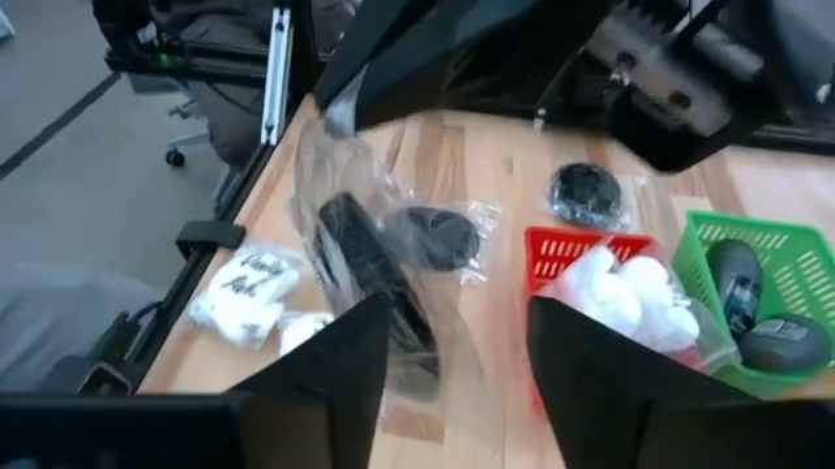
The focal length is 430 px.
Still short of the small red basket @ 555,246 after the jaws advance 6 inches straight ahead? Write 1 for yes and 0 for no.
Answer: 1
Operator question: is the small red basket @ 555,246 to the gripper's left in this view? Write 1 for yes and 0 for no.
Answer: 0
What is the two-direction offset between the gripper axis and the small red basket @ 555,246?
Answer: 4.2 inches to the right, then 3.2 inches down
